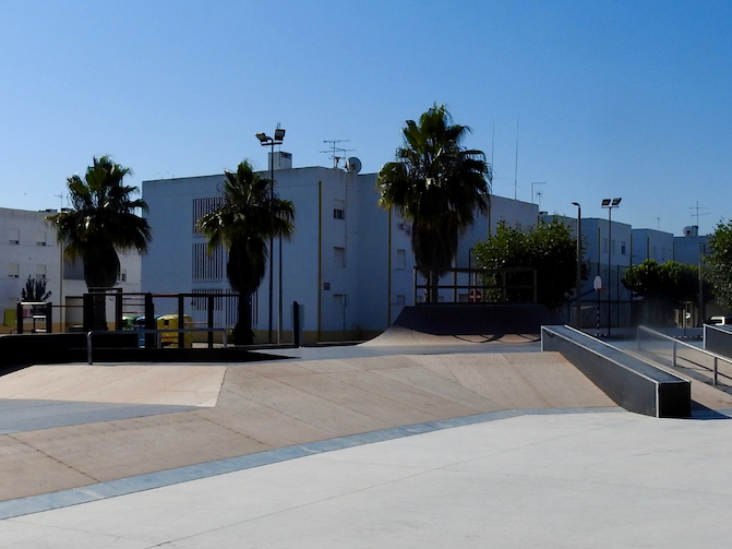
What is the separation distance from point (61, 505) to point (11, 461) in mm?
1244

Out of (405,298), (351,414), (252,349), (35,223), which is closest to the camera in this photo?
(351,414)

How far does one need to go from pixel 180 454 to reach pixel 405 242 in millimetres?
44394

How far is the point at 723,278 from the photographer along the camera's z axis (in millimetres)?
42004

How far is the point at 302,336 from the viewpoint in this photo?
166 feet

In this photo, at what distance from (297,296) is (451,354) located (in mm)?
32639

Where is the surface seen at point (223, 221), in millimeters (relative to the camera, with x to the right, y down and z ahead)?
(-5677, -2127, 39158)

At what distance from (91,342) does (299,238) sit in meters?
33.3

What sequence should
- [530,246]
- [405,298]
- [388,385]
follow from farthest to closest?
[405,298]
[530,246]
[388,385]

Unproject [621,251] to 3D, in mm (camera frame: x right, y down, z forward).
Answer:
(20429, -1849, 75928)

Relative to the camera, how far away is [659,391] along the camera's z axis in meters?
14.1

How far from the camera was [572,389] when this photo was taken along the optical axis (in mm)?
16474

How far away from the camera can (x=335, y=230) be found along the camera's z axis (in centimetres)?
5167

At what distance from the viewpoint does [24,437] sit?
951 cm

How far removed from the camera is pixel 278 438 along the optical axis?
36.4 feet

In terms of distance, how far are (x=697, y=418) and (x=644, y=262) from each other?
59749 millimetres

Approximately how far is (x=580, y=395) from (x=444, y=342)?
9.04 meters

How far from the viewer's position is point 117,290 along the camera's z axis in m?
21.2

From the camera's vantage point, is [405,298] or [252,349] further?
[405,298]

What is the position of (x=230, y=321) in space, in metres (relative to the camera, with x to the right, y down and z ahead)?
(-7.23, 2.53, 52.47)

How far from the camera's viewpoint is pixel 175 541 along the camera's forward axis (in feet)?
21.3

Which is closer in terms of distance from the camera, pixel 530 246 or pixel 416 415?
pixel 416 415

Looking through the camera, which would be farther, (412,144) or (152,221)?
(152,221)
